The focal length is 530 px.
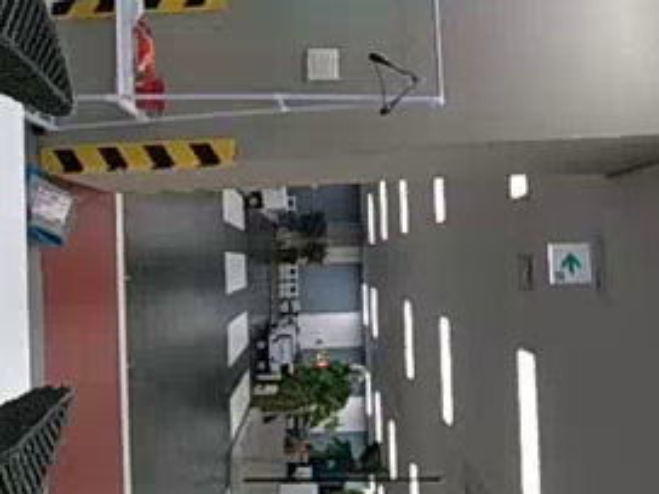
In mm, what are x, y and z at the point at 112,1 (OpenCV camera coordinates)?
(-874, -992, 2035)

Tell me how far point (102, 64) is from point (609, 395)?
9.973ft

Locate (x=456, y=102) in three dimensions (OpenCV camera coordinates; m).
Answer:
(0.482, -0.554, 2.068)

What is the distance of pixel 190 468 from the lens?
14.329ft

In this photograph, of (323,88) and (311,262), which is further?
(311,262)

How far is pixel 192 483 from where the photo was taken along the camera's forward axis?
4.404m

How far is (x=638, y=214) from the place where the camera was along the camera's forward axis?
8.862 ft

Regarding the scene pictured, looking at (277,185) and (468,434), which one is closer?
(277,185)

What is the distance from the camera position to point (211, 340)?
552.3cm

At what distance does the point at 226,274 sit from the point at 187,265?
203.4 cm

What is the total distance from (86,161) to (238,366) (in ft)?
18.119

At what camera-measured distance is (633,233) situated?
2.736 metres

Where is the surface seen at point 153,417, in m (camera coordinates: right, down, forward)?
(-1.193, 1.159, 3.448)

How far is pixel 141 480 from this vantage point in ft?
10.421

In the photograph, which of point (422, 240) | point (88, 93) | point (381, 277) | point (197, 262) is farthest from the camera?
point (381, 277)

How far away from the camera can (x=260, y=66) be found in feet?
6.753

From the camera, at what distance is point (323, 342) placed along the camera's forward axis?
412.47 inches

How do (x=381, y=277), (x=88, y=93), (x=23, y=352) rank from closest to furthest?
(x=23, y=352)
(x=88, y=93)
(x=381, y=277)

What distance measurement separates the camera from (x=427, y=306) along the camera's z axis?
7.345 metres

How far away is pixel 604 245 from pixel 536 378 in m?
1.353

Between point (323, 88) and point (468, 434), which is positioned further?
point (468, 434)

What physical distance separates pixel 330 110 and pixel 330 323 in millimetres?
8660

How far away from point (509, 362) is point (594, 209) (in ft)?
5.821
